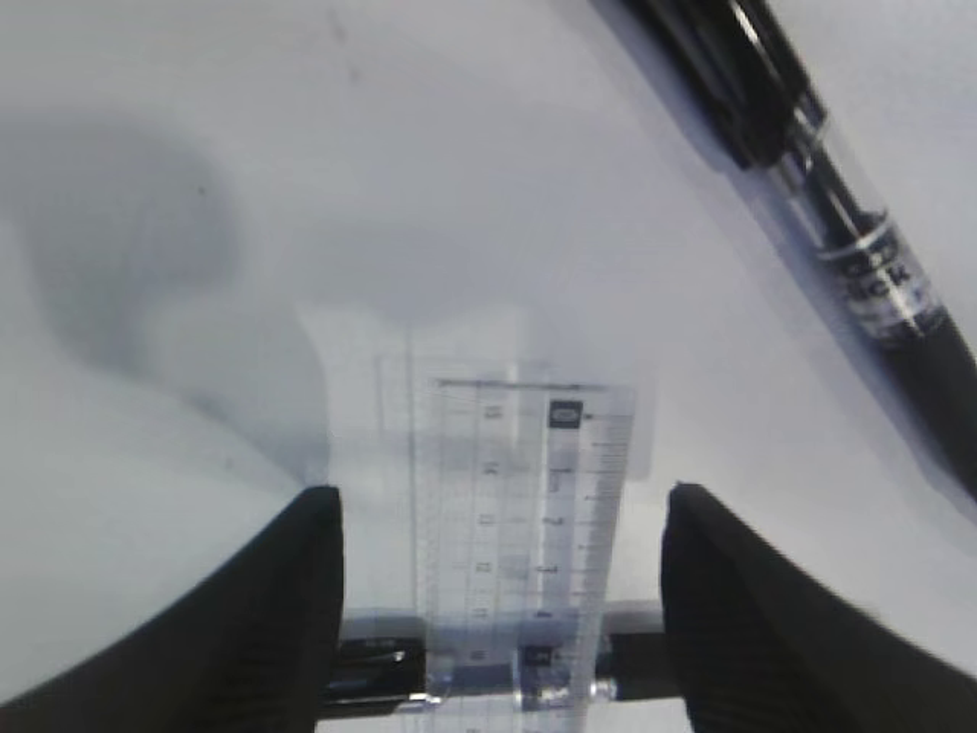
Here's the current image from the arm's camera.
### Where is the pen at <741, 67> vertically relative to where my hand is pointing, in the wrist camera image?
7.1 cm up

### Where is the ruler at <521, 458> vertically relative to where my hand is pointing, in the wrist camera image?
0.5 cm up

### depth of the ruler at <521, 458>
13.5 cm

